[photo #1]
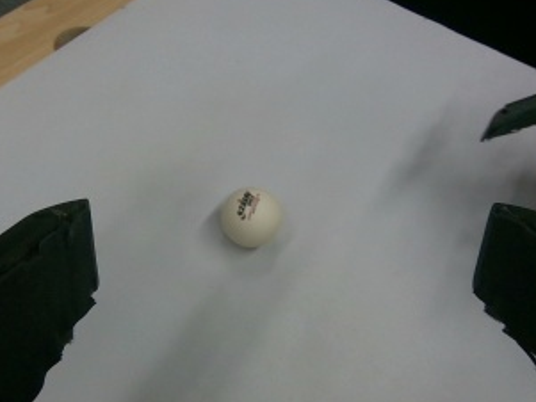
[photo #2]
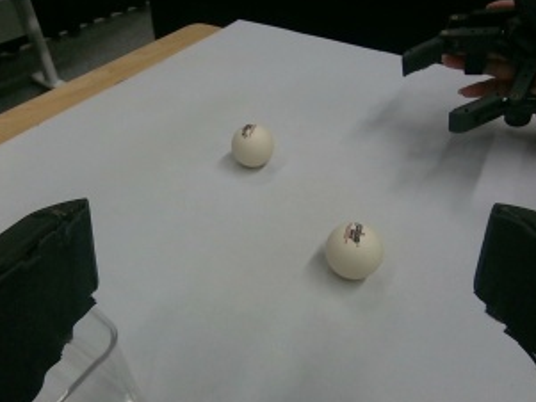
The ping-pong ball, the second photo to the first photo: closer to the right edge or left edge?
left edge
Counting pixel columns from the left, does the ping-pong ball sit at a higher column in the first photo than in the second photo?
no
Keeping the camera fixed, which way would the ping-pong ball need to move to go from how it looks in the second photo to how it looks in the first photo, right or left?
left
